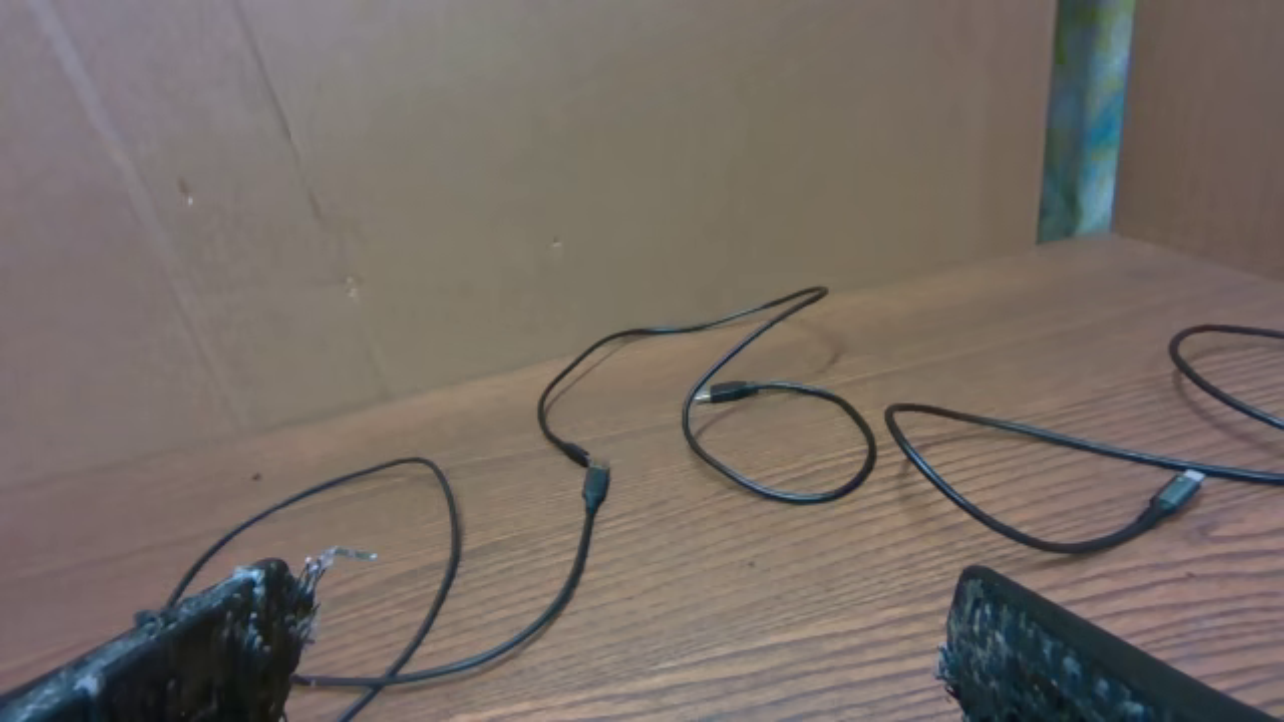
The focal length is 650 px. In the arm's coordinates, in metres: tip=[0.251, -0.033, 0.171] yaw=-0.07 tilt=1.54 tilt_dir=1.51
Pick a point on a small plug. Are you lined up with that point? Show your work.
Small plug: pixel (725, 392)
Spot straight below the gripper: below the picture
Gap right in the picture: about 0.030 m
Gap up in the picture: about 0.371 m
Picture right, in the arm's axes = (cos(yaw), sin(yaw)) = (cos(-0.07), sin(-0.07)) = (0.998, -0.070)
Picture up, in the arm's axes = (-sin(yaw), cos(yaw)) = (0.070, 0.998)
Move = gap right * picture right + gap up * picture up = 0.030 * (0.998, -0.070) + 0.371 * (0.070, 0.998) = (0.056, 0.368) m
Goal = tip + move = (0.251, -0.033) + (0.056, 0.368) = (0.307, 0.335) m
Distance to move = sqrt(0.056^2 + 0.368^2) = 0.372 m
Lined up (within 0.02 m)? 0.372 >= 0.02, so no
